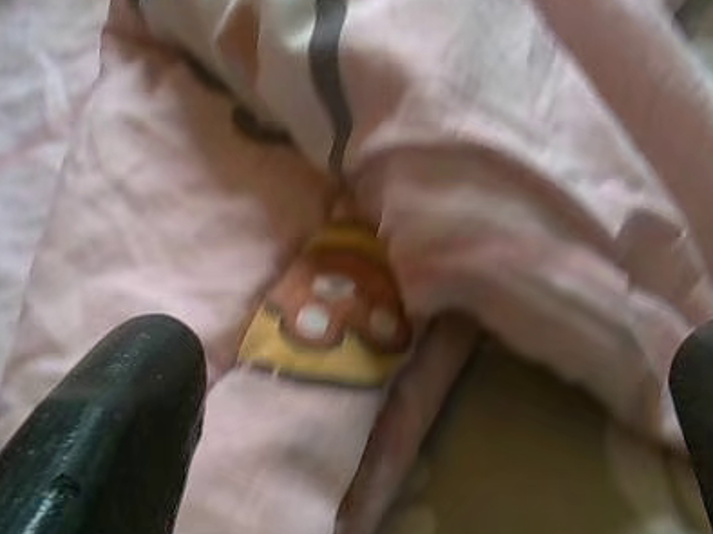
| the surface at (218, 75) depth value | 318 millimetres. |
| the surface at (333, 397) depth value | 207 millimetres. |
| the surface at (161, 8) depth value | 318 millimetres. |
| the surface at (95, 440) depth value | 68 millimetres. |
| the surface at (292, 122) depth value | 254 millimetres. |
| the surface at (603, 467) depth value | 232 millimetres. |
